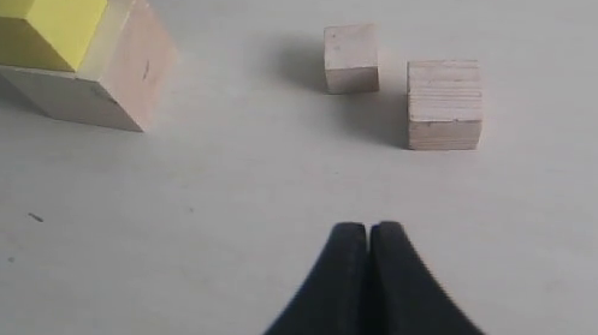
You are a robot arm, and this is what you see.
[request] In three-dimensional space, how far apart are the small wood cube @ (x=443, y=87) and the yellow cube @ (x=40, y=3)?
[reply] Roughly 261 mm.
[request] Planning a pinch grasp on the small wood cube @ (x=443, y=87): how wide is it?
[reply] Roughly 49 mm.
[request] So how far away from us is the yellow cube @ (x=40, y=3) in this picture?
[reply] Roughly 364 mm.
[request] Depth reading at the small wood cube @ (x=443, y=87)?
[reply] Roughly 410 mm.
